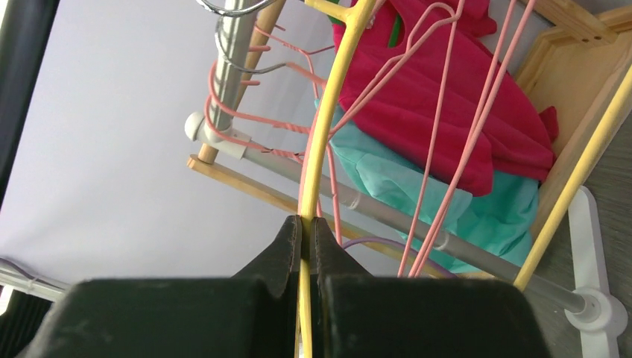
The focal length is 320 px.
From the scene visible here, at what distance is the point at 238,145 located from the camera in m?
0.321

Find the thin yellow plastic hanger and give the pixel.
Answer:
(575, 183)

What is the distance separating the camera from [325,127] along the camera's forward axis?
12.9cm

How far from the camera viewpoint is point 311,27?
623mm

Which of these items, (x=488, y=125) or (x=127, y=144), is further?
(x=127, y=144)

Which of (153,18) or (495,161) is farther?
(153,18)

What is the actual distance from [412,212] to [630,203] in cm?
33.0

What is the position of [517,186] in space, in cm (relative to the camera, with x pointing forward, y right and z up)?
(51.5, 33.1, -0.6)

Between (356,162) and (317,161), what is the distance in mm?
250

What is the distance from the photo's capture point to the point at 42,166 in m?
0.663

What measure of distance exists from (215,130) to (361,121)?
0.197m

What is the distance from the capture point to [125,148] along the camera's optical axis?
26.53 inches

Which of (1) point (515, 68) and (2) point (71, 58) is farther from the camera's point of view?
(1) point (515, 68)

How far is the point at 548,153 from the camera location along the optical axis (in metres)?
0.514

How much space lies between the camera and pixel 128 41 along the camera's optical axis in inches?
24.00

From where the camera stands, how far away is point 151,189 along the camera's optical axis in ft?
2.315

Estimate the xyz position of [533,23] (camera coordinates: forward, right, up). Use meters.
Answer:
(0.677, 0.470, 0.339)

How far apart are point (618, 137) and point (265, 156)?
54.5cm
